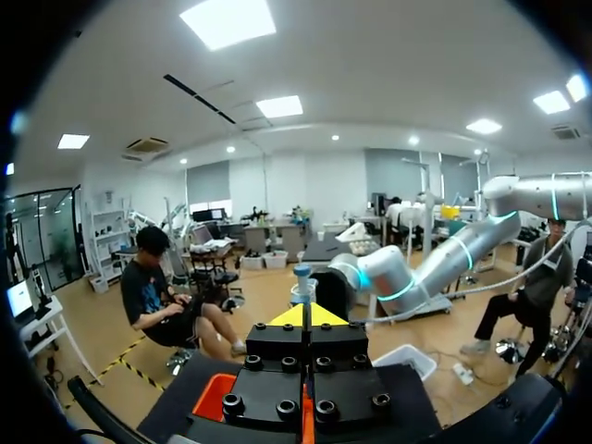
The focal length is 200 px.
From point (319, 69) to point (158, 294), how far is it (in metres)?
2.532

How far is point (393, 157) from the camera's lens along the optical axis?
4684 millimetres

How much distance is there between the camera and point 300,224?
3.634 meters

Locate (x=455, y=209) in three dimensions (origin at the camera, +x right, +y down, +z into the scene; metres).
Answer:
(3.449, -0.509, 3.532)

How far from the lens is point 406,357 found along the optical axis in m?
0.988

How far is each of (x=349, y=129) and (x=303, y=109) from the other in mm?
1126

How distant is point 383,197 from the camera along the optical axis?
4.627 meters

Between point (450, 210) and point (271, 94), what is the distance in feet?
14.153

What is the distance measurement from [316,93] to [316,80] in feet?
1.114

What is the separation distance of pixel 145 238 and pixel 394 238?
4.572 meters

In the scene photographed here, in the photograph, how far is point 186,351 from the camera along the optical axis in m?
1.207

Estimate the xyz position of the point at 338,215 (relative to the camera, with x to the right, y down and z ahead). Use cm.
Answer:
(83.8, -39.9, 497.6)

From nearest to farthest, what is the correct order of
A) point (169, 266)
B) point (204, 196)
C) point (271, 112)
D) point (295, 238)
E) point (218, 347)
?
1. point (218, 347)
2. point (169, 266)
3. point (271, 112)
4. point (295, 238)
5. point (204, 196)

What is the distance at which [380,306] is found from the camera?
6.744 feet

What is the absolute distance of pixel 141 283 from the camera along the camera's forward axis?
2.985 ft

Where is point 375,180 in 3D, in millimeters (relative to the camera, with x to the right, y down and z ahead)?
(1838, -1339, 4837)

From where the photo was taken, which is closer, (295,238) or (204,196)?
(295,238)

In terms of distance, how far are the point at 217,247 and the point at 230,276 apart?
1.543 feet

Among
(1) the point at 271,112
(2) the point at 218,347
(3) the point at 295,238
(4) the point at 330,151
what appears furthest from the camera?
(4) the point at 330,151

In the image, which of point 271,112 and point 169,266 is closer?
point 169,266

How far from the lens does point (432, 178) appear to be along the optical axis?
4628mm

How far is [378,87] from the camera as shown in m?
1.847

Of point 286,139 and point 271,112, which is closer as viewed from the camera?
point 271,112
